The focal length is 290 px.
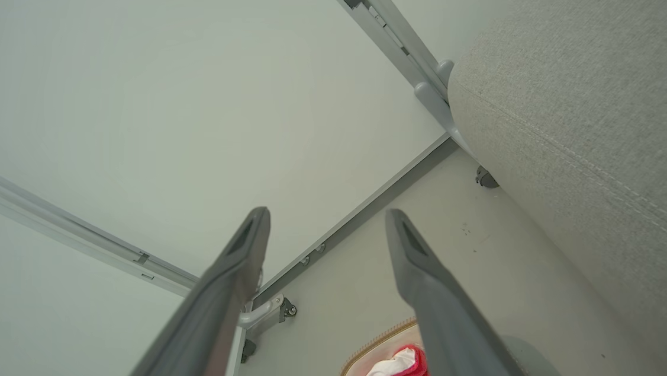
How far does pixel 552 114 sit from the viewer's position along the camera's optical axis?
0.880 feet

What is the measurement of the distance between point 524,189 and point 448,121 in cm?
47.7

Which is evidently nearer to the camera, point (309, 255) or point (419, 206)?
point (419, 206)

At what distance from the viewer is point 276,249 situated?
984mm

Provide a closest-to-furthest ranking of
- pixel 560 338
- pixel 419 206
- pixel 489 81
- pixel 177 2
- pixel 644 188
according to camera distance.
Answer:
pixel 644 188, pixel 489 81, pixel 560 338, pixel 177 2, pixel 419 206

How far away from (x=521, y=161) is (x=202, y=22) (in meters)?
0.66

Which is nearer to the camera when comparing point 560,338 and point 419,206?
point 560,338

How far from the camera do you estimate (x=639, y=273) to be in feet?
0.66

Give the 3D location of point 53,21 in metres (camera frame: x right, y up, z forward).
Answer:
(-0.607, 0.364, 0.573)

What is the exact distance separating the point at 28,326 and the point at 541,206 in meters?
1.00

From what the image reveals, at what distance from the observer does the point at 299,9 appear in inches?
24.42

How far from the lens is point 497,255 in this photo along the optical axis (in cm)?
58.7

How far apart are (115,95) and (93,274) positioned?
0.49 meters

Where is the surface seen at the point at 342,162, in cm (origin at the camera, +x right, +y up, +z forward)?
(2.4, 7.1, 82.7)

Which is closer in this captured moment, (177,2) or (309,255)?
(177,2)

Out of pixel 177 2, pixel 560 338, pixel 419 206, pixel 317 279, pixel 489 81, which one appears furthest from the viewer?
pixel 317 279

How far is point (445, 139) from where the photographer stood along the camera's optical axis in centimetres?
81.2

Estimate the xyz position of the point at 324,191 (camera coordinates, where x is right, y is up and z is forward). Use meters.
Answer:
(-0.029, -0.010, 0.874)

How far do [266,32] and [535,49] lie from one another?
526mm

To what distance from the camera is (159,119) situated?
0.71m

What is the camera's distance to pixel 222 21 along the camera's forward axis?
0.62 m

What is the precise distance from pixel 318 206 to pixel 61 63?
0.73 metres

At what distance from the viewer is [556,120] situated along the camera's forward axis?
0.26 metres
